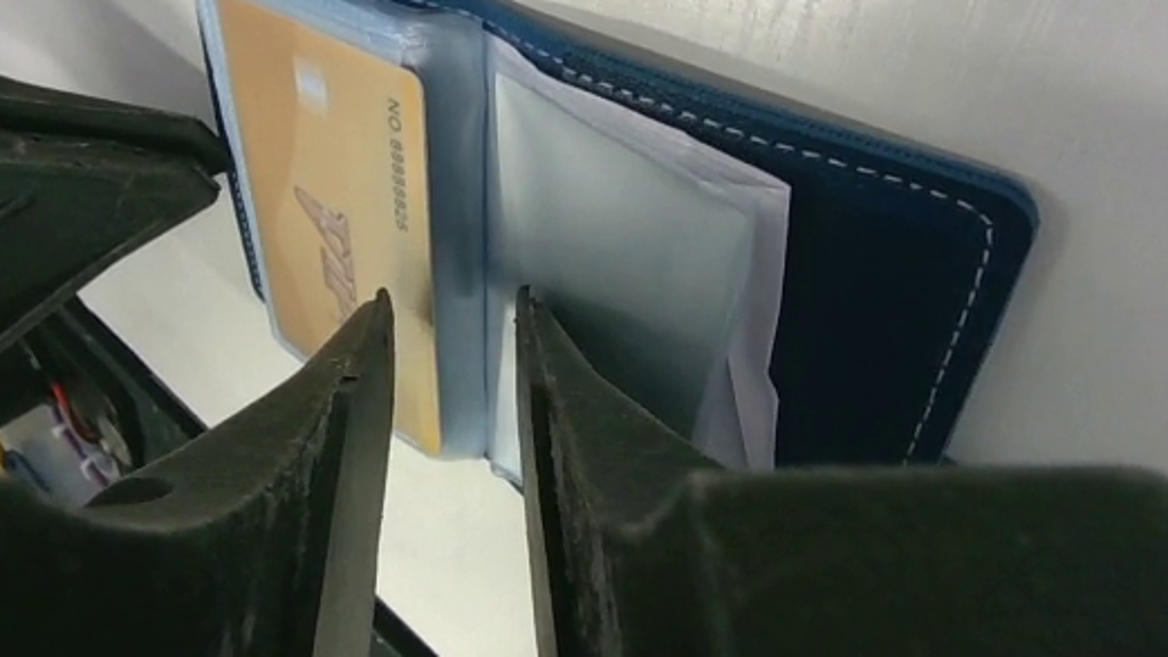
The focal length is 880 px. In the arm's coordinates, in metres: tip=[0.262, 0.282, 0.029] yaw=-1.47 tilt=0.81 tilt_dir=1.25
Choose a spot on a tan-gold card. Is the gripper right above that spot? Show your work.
Tan-gold card: at (332, 115)
Going straight down, the gripper lands at: (490, 296)
Gap right in the picture ≈ -0.029 m
Gap up in the picture ≈ 0.028 m
Picture right, in the arm's axes = (cos(yaw), sin(yaw)) = (cos(-1.47), sin(-1.47)) = (0.101, -0.995)
Picture up, in the arm's axes = (-sin(yaw), cos(yaw)) = (0.995, 0.101)
Move = gap right * picture right + gap up * picture up = -0.029 * (0.101, -0.995) + 0.028 * (0.995, 0.101) = (0.025, 0.032) m
New position = tip + move = (0.262, 0.282) + (0.025, 0.032) = (0.287, 0.314) m
Length of the move = sqrt(0.025^2 + 0.032^2) = 0.041 m
Lined up (within 0.02 m)? 0.041 >= 0.02, so no
